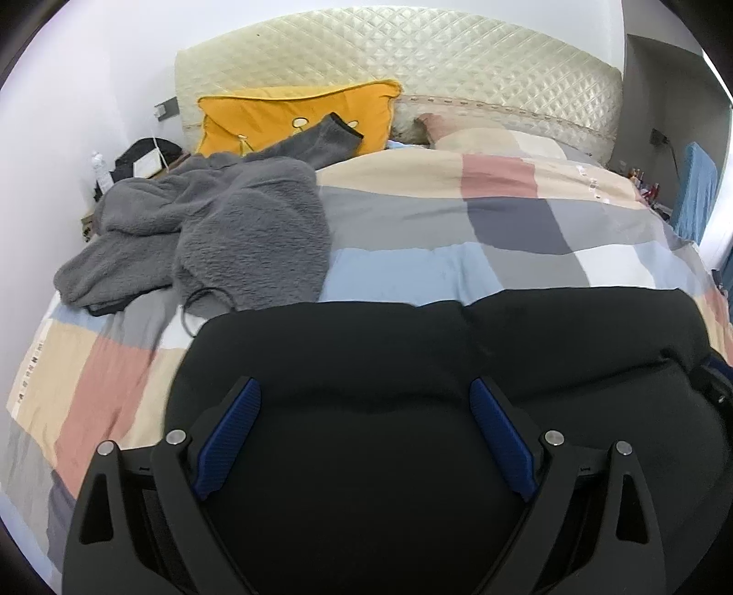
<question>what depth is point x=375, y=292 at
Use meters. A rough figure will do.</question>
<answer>0.32 m.</answer>
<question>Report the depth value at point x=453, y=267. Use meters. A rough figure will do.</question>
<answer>0.34 m.</answer>
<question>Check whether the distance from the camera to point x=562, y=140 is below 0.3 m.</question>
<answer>No.</answer>
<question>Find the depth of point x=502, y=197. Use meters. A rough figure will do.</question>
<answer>0.46 m.</answer>
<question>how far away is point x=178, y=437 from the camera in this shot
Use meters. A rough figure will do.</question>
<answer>0.07 m.</answer>
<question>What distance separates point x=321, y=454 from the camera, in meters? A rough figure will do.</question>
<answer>0.10 m.</answer>
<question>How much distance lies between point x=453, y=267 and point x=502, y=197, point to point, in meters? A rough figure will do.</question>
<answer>0.25 m.</answer>
